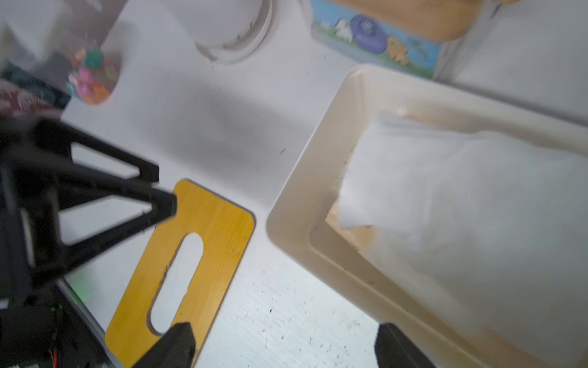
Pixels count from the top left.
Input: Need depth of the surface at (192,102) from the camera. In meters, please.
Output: The surface at (192,102) sits about 0.342 meters away.
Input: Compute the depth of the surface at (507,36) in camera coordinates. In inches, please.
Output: The camera is 9.7 inches from the surface at (507,36).
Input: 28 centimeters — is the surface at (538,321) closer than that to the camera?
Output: Yes
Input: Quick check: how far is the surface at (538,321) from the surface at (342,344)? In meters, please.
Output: Just about 0.138 meters.
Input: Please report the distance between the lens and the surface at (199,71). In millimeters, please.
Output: Roughly 354 millimeters.
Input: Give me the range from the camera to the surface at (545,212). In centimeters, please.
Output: That's 11.4 centimeters.
